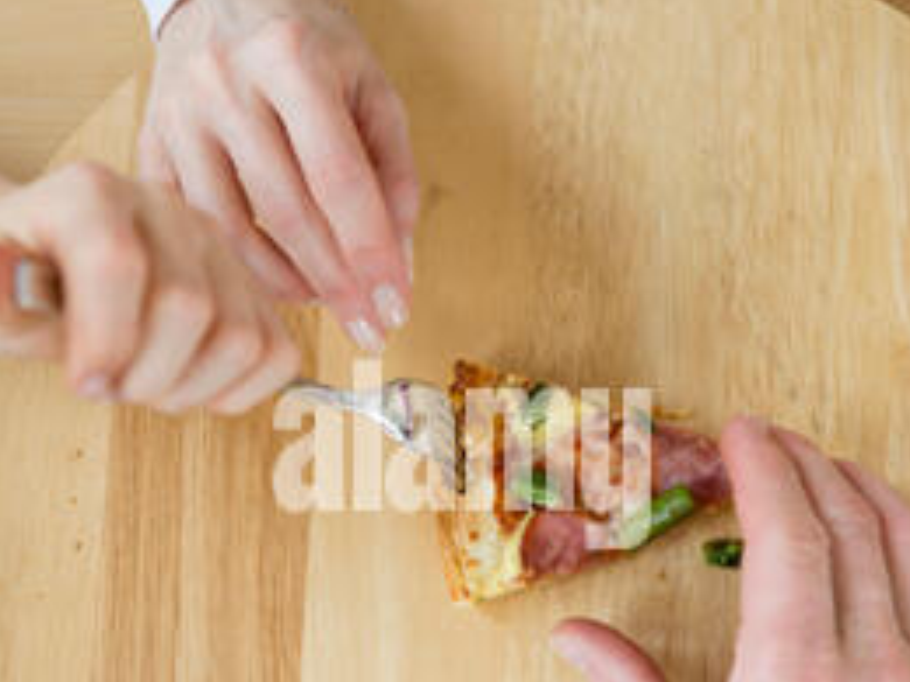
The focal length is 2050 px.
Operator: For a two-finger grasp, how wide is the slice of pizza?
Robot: Around 8.1 cm, I'd say.
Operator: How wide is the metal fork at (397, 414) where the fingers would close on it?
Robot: I'd estimate 2.7 cm.
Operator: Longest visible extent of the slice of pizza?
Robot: Roughly 12.5 cm.
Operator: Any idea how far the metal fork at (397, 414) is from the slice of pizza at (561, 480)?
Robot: It comes to 7.9 cm.
